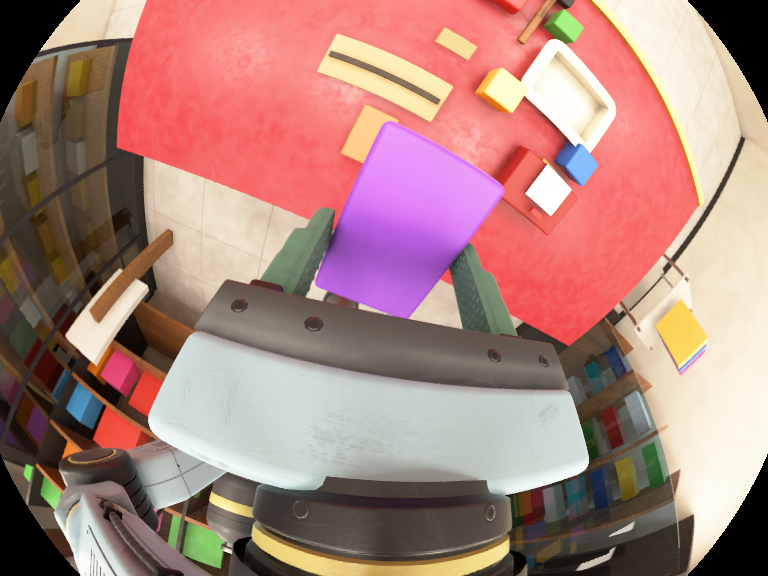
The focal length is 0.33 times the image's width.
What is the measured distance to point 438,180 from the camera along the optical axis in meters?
0.111

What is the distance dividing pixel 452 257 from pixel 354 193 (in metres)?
0.065

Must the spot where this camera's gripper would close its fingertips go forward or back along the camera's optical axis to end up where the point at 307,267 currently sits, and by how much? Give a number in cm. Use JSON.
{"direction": "back", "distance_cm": 5.2}

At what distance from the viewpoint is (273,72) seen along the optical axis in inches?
16.40

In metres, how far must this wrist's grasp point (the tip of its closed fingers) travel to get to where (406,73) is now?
0.526

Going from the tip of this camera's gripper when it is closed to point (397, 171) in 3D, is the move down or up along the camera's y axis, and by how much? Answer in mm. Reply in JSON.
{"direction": "up", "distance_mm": 24}

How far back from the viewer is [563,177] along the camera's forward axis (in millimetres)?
549

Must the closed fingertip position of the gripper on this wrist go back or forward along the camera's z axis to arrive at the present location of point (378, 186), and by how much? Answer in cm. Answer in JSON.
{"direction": "back", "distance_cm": 3.4}

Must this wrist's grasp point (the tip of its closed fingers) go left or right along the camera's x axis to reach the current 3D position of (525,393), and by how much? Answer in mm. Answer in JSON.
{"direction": "right", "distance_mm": 32}

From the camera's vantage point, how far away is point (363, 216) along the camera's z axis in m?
0.126

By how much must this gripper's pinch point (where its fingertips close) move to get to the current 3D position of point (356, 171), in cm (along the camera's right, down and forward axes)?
(-7.8, -27.0, 45.1)

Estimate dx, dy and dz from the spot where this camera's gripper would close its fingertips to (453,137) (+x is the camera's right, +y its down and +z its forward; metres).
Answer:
(0.164, -0.339, 0.377)

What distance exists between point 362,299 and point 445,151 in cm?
10.3

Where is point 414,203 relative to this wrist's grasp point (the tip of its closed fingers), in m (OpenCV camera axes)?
(0.008, -0.012, -0.030)

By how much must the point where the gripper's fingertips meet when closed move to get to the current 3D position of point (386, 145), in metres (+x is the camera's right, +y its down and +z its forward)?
(-0.006, -0.034, -0.048)

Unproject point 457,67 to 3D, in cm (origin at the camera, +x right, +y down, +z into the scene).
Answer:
(17.0, -50.9, 40.7)

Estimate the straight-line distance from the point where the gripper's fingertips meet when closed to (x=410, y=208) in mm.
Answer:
30

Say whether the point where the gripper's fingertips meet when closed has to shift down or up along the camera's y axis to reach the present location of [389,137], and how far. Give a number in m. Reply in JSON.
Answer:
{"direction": "up", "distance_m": 0.037}

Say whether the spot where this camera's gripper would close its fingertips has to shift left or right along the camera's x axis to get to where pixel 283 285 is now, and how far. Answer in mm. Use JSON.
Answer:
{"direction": "left", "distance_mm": 42}

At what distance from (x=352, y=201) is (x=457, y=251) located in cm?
6.3
